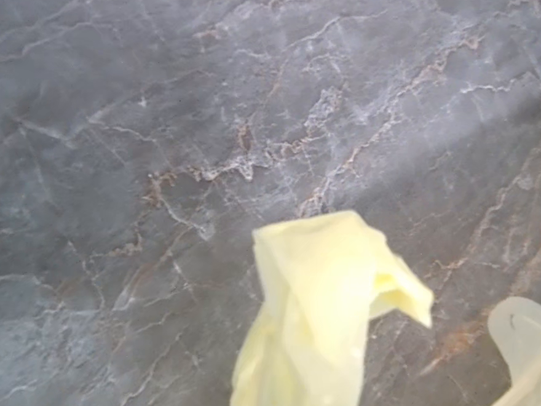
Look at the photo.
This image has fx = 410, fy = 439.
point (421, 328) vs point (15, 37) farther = point (421, 328)
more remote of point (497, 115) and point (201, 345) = point (497, 115)
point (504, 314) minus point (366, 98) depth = 1in
